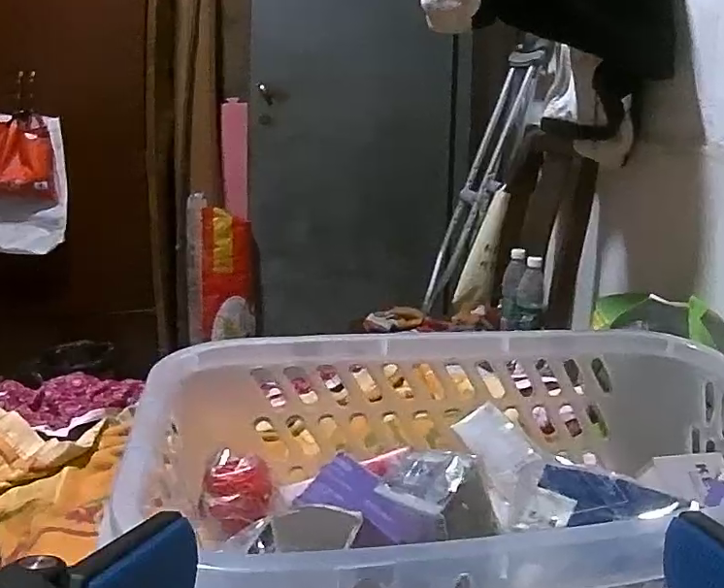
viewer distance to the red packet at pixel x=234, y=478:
0.31 metres
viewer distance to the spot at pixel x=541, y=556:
0.19 metres
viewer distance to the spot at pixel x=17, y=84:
2.07 metres
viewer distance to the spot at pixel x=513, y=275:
1.63 metres
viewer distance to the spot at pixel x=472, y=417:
0.35 metres
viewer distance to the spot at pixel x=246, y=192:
2.62 metres
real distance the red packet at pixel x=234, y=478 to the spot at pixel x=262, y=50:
2.41 metres
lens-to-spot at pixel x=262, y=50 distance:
2.50 metres
